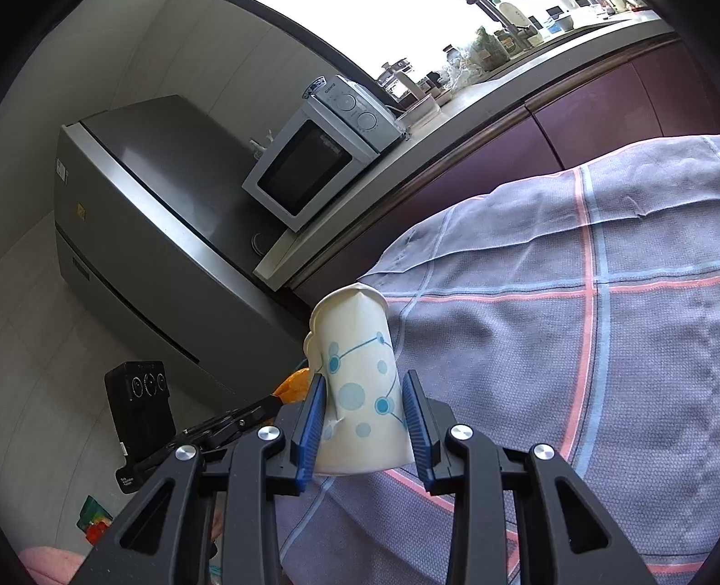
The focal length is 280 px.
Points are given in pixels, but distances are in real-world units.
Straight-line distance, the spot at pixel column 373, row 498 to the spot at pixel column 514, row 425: 10.5 centimeters.
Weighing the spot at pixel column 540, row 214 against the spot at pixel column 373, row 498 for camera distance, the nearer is the spot at pixel column 373, row 498.
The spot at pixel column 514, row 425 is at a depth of 12.4 centimeters.
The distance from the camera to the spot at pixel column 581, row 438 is 8.9 centimeters.
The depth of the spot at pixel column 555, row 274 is 16.5 centimeters.
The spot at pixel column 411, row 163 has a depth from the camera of 48.4 centimeters.
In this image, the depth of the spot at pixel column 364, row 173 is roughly 68.6 centimeters.
